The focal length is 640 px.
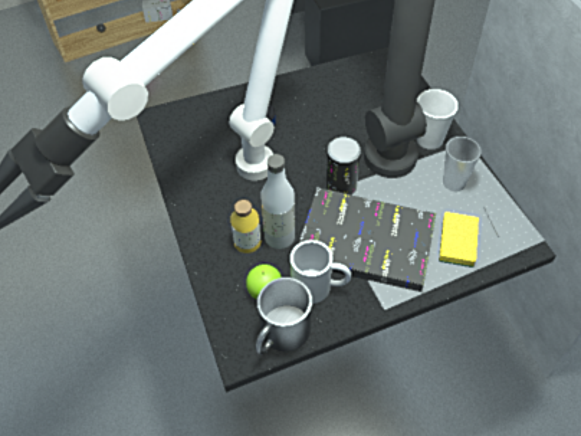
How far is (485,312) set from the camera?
214.9 centimetres

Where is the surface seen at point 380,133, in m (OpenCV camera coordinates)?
(0.182, -0.172, 1.283)

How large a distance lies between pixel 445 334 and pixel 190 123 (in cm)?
114.0

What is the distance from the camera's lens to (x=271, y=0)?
3.594 ft

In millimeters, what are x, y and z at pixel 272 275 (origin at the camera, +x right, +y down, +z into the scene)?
(-32, 103, 1178)

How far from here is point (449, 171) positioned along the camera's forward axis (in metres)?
1.302

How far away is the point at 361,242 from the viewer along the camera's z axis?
1.246m

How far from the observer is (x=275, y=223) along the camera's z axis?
1.209 meters

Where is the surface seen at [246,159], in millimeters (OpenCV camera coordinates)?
(-91, -124, 1352)

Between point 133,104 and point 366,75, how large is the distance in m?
0.806

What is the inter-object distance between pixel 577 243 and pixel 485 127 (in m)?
0.456

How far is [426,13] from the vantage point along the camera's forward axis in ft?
3.449

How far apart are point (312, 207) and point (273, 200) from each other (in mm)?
157

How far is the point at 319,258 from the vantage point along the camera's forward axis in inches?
47.30

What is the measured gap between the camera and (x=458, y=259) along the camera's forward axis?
1.226m

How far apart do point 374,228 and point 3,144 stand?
1.910 meters

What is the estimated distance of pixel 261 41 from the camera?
1151 mm
